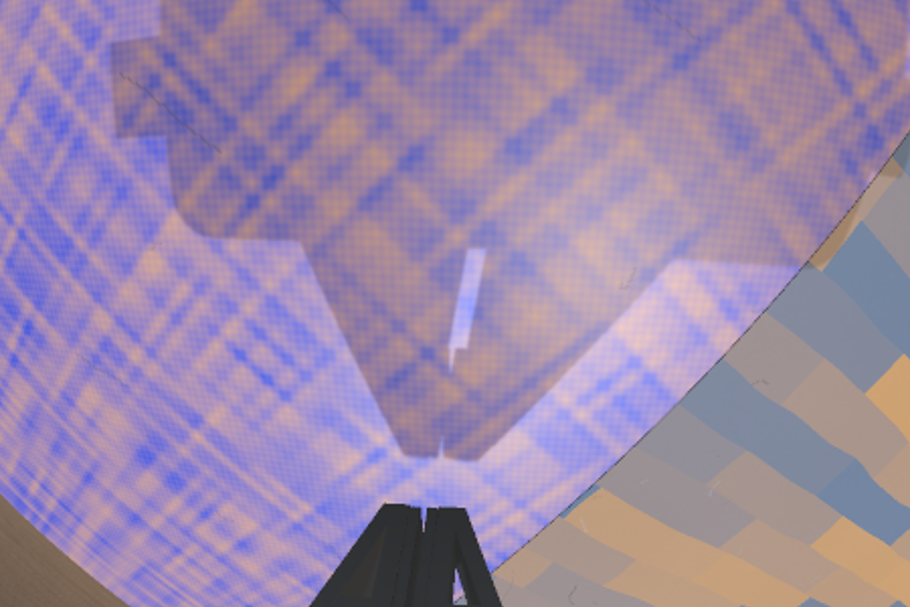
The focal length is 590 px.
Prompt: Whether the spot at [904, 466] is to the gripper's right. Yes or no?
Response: yes

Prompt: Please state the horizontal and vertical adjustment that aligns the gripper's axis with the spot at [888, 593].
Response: right: 113 mm; down: 50 mm

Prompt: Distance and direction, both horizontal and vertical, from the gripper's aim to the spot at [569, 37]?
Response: right: 21 mm; up: 70 mm

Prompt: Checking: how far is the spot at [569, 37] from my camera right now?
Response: 71 mm

